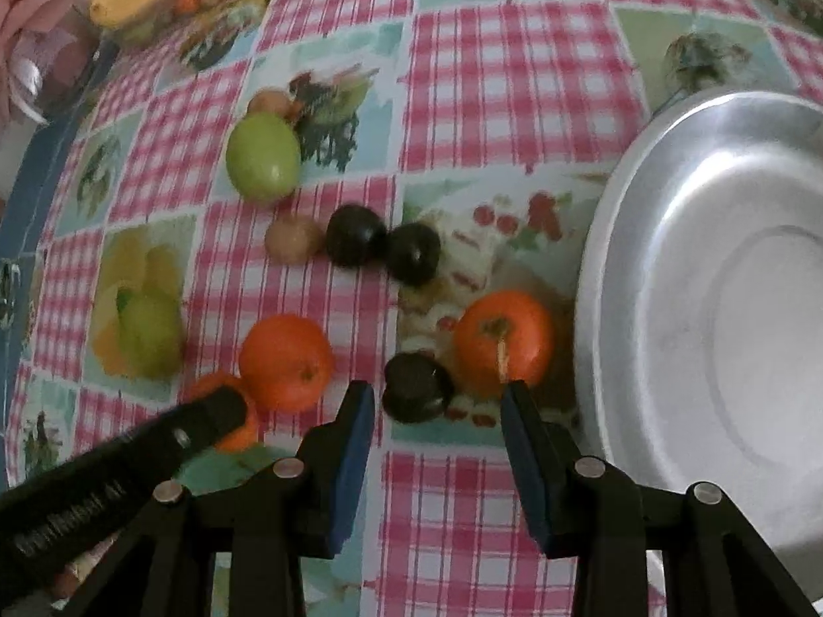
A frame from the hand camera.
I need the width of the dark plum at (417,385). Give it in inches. ~1.0 in
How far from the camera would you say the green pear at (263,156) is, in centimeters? ~17.0 cm
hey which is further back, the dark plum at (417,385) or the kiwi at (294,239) The kiwi
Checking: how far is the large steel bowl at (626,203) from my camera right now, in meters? ~0.129 m
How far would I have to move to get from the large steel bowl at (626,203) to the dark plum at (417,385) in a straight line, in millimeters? ~99 mm
